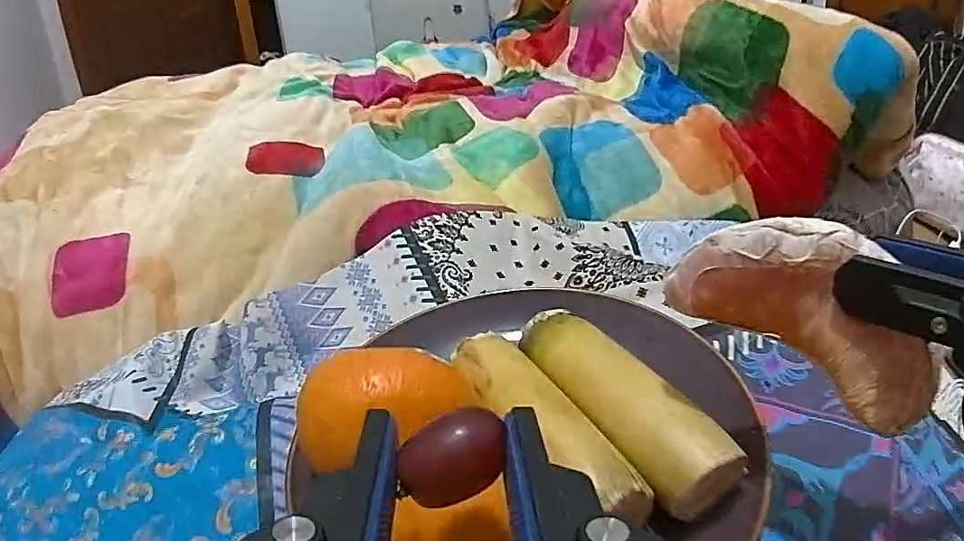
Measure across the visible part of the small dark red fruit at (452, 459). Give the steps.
True size: about 1.9 cm
Edge pixels: (435, 418), (469, 499)
Size in pixels = sqrt((469 - 435)^2 + (499 - 418)^2) = 88 px
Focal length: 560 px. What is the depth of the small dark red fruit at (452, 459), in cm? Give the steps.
Distance from the camera = focal length * true size / size in pixels = 560 * 1.9 / 88 = 12.1 cm
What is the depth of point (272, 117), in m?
0.662
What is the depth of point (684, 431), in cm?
18.2
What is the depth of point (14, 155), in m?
0.556
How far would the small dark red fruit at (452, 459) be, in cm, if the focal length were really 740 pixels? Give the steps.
Distance from the camera = focal length * true size / size in pixels = 740 * 1.9 / 88 = 16.0 cm
